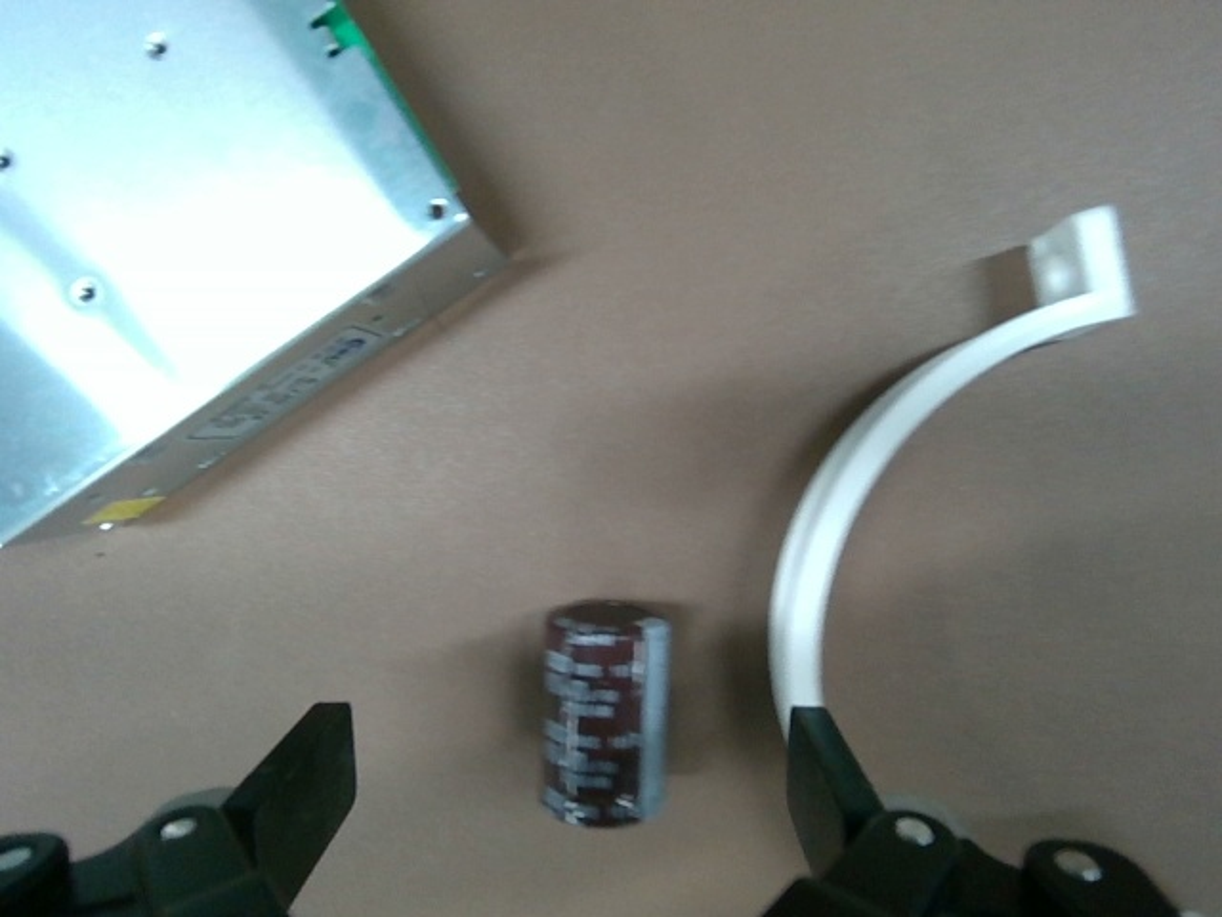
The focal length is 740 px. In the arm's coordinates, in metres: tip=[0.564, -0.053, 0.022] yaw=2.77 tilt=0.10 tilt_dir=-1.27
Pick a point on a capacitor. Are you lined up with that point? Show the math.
Capacitor: at (608, 648)
Where the gripper would land: (573, 739)
Offset right in the picture ≈ 0.008 m
Offset up in the picture ≈ 0.021 m
Picture right, in the arm's axes = (cos(yaw), sin(yaw)) = (cos(2.77), sin(2.77)) = (-0.932, 0.363)
Picture up, in the arm's axes = (-sin(yaw), cos(yaw)) = (-0.363, -0.932)
Move = offset right · picture right + offset up · picture up = 0.008 · (-0.932, 0.363) + 0.021 · (-0.363, -0.932) = (-0.015, -0.017) m
Goal = tip + move = (0.564, -0.053) + (-0.015, -0.017) = (0.549, -0.070) m
Distance to move = √((-0.015)² + (-0.017)²) = 0.023 m
Lined up (within 0.02 m)? 0.023 ≥ 0.02, so no
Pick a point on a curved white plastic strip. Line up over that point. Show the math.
Curved white plastic strip: at (1075, 258)
Where the gripper would land: (573, 739)
Offset right in the picture ≈ 0.113 m
Offset up in the picture ≈ 0.105 m
Picture right, in the arm's axes = (cos(yaw), sin(yaw)) = (cos(2.77), sin(2.77)) = (-0.932, 0.363)
Picture up, in the arm's axes = (-sin(yaw), cos(yaw)) = (-0.363, -0.932)
Move = offset right · picture right + offset up · picture up = 0.113 · (-0.932, 0.363) + 0.105 · (-0.363, -0.932) = (-0.143, -0.057) m
Goal = tip + move = (0.564, -0.053) + (-0.143, -0.057) = (0.421, -0.110) m
Distance to move = √((-0.143)² + (-0.057)²) = 0.154 m
Already lined up (within 0.02 m)? 0.154 ≥ 0.02, so no
